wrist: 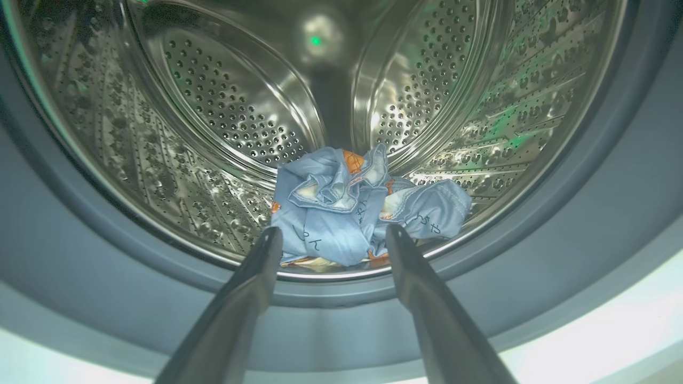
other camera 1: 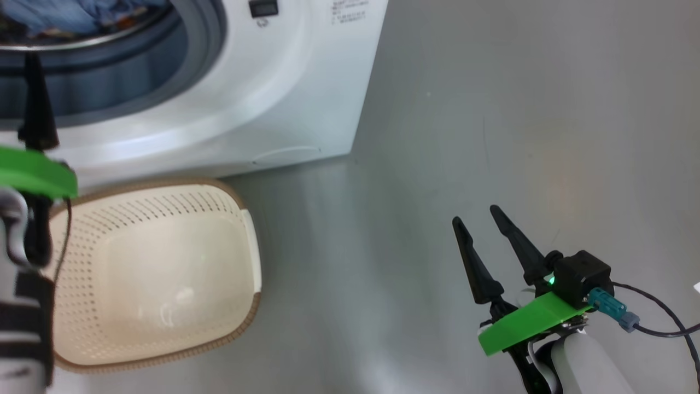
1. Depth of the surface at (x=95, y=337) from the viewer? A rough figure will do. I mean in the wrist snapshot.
126 millimetres
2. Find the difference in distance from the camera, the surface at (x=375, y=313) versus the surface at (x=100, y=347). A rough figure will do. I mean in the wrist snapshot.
68 millimetres
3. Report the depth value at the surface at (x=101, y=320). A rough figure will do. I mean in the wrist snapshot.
134 millimetres
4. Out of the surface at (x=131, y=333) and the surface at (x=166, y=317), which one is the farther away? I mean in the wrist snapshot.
the surface at (x=166, y=317)
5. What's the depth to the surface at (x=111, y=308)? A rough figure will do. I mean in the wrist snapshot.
143 millimetres
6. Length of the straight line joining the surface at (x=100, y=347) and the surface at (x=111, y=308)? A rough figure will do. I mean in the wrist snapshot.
24 millimetres
